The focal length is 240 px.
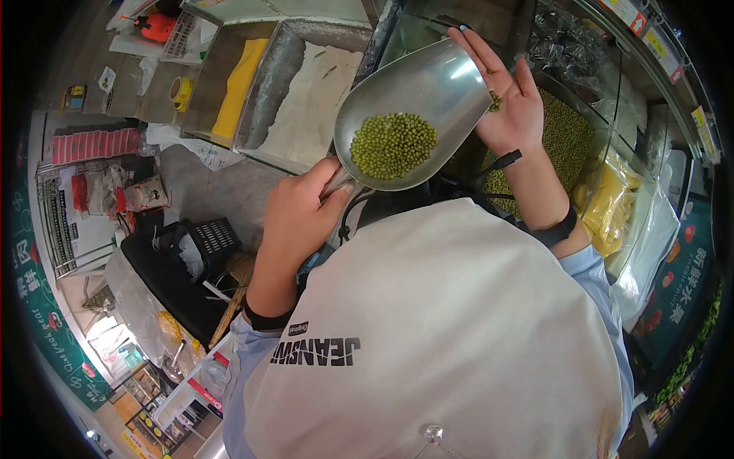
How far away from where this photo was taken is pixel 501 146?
20.8cm

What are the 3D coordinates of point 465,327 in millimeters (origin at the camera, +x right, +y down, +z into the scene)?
(63, 72, 134)

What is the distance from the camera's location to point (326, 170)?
217mm

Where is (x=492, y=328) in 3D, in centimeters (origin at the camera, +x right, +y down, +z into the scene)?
(8.1, 7.4, 13.0)

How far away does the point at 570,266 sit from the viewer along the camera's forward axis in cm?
19.5

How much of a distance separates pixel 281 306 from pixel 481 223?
0.209m

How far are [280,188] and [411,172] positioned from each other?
5.53 inches

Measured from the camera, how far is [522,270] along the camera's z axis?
0.140 m

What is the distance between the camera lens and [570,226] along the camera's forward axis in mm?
200

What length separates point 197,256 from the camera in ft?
4.172

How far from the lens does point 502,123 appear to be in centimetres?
20.2

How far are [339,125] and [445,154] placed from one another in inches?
4.51

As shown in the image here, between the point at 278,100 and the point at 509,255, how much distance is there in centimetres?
73.7

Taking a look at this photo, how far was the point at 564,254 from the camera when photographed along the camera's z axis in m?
0.203

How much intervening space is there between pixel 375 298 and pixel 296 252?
10.2 cm

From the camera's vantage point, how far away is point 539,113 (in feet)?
0.586

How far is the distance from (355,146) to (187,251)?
165.2 centimetres

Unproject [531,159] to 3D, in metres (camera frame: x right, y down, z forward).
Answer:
(0.169, -0.062, 0.199)
